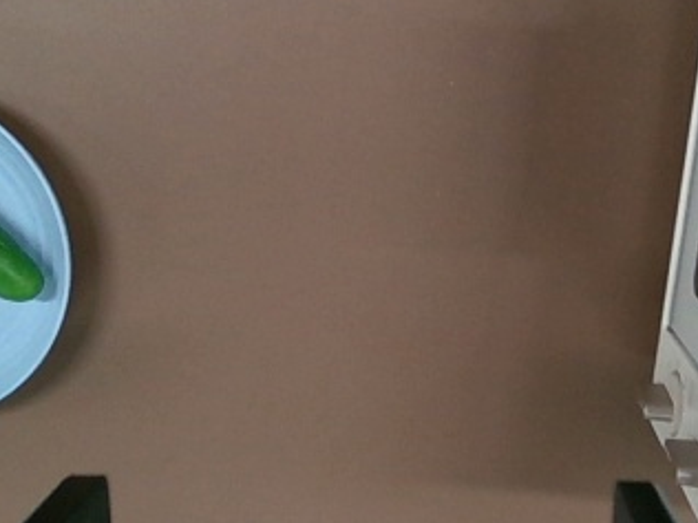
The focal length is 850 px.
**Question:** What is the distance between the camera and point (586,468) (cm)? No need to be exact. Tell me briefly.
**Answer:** Point (586,468) appears at a camera distance of 59 cm.

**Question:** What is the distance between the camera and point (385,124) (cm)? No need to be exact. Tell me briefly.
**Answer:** Point (385,124) appears at a camera distance of 54 cm.

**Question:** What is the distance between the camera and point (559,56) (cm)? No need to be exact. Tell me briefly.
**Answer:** Point (559,56) appears at a camera distance of 52 cm.

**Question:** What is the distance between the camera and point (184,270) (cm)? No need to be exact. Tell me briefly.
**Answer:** Point (184,270) appears at a camera distance of 58 cm.

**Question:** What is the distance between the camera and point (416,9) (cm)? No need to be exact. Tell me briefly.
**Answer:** Point (416,9) appears at a camera distance of 52 cm.

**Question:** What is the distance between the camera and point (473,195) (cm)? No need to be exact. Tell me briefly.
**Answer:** Point (473,195) appears at a camera distance of 55 cm.

